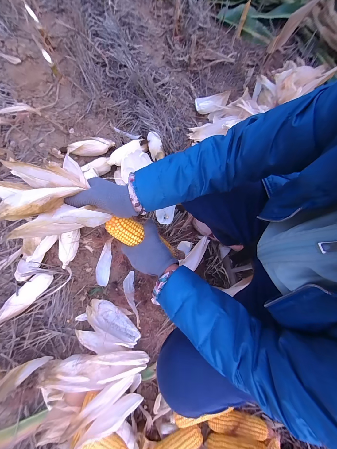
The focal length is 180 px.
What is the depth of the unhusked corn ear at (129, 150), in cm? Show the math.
Edges: (108, 163), (147, 141)
Actual size ≈ 19.0 cm
Apparent size = √((147 - 108)² + (163 - 141)²) = 45 px
Distance from the camera = focal length × actual size / apparent size = 180 × 19.0 / 45 = 76.0 cm
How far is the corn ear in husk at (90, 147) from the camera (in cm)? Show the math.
Edges: (66, 146), (114, 146)
Actual size ≈ 21.8 cm
Apparent size = 114 - 66 = 48 px
Distance from the camera = focal length × actual size / apparent size = 180 × 21.8 / 48 = 81.8 cm
